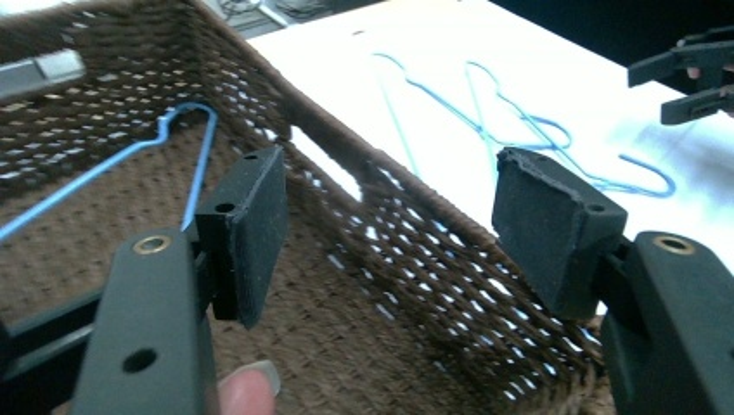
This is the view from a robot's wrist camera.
Comparing how far the surface at (101, 258) and the surface at (322, 33) are from the camera, the farther is the surface at (322, 33).
In camera coordinates, the basket wall at (416, 251) has a depth of 21.2 cm.
From the viewpoint of this photo, the surface at (154, 139) is 34.5 cm away.
The estimated distance from the basket wall at (416, 251) to the surface at (525, 294) is 6.4 cm.
The picture puts the surface at (585, 151) at a depth of 41.0 cm.
The picture puts the surface at (525, 294) at a depth of 16.5 cm.
The distance from the surface at (585, 151) to the surface at (101, 258) is 46.5 cm.
